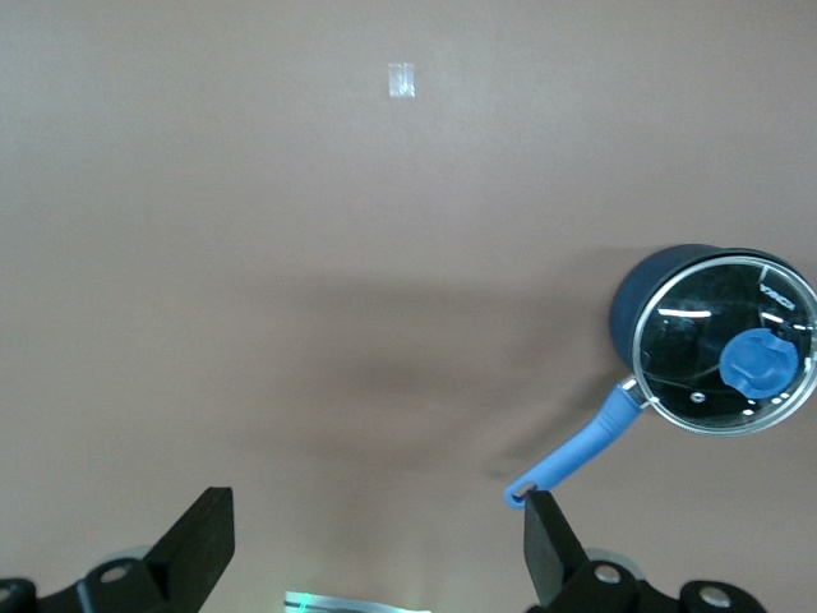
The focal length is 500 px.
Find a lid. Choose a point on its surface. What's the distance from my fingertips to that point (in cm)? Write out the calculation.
Where the fingertips would meet: at (381, 499), depth ~ 16.4 cm
Lid: at (724, 345), depth ~ 43.6 cm
Ahead = object depth - fingertip depth = 43.6 - 16.4 = 27.2 cm
Right of the fingertips ~ 28.7 cm
Down from the fingertips ~ -3.3 cm
Total distance = sqrt(ahead**2 + right**2 + down**2) = sqrt(27.2**2 + 28.7**2 + (-3.3)**2) = 39.7 cm
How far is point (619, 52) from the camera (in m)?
0.471
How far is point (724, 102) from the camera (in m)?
0.478
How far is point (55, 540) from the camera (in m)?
0.649
